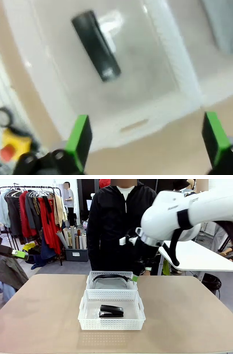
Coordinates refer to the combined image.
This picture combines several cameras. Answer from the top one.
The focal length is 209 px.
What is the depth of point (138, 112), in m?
0.362
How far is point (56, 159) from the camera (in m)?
0.088
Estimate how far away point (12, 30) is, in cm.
26.1
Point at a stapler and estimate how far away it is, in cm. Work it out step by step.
Location: (96, 46)
Opposite edges: (80, 13), (113, 79)
Size in the image = sqrt((113 - 80)^2 + (79 - 13)^2) = 74 px
True size ≈ 11.2 cm
Depth = focal length * true size / size in the image = 209 * 11.2 / 74 = 31.6 cm
